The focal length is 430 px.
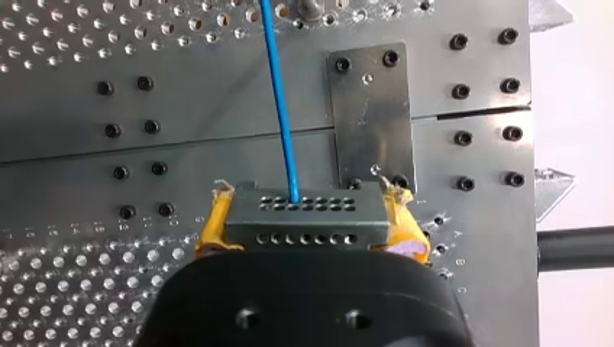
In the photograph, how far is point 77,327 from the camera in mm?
356

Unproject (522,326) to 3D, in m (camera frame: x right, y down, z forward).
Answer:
(0.155, 0.102, 0.318)

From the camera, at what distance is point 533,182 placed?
0.297m

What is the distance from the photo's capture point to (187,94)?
31.1 centimetres

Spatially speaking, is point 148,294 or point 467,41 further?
point 148,294

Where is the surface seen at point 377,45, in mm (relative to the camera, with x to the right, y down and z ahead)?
(47, -95, 297)

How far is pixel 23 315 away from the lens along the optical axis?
359 mm

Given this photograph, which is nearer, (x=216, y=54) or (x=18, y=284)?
(x=216, y=54)

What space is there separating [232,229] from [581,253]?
1.024 ft

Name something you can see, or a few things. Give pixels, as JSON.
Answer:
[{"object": "grey connector", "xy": [303, 217]}]

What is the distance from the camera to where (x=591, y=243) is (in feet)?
1.067

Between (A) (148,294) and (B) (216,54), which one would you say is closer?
(B) (216,54)

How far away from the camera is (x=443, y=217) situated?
31.3 cm

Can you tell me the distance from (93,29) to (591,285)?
418mm

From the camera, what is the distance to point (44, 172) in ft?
1.100

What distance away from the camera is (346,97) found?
305mm

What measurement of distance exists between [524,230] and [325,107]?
164 millimetres

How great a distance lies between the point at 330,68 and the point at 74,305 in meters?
0.275
